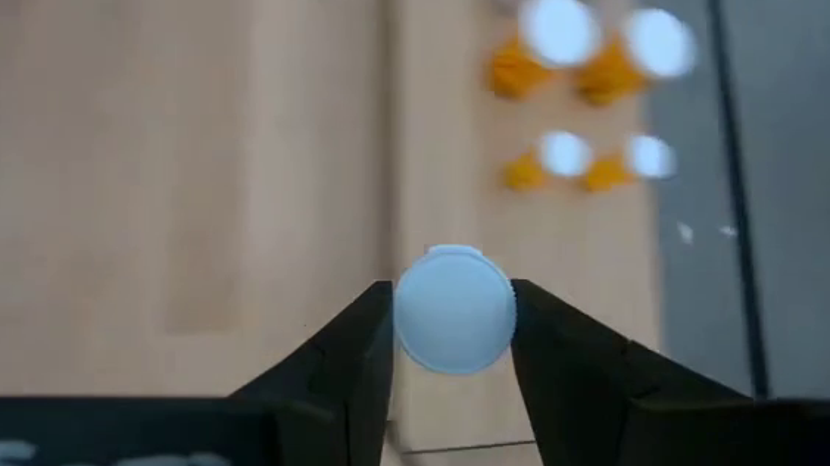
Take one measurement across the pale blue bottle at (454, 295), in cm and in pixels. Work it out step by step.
Actual span ≈ 2.7 cm
Endpoints: (454, 244), (454, 374)
Apparent span = 374 − 244 = 130 px
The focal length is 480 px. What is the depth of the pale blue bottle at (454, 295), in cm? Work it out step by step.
Distance from the camera = focal length × actual span ÷ apparent span = 480 × 2.7 ÷ 130 = 10.0 cm
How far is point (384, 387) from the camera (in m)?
0.085
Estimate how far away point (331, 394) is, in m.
0.058
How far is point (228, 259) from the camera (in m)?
0.317
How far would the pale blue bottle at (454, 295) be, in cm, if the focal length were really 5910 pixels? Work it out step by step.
Distance from the camera = focal length × actual span ÷ apparent span = 5910 × 2.7 ÷ 130 = 122.7 cm
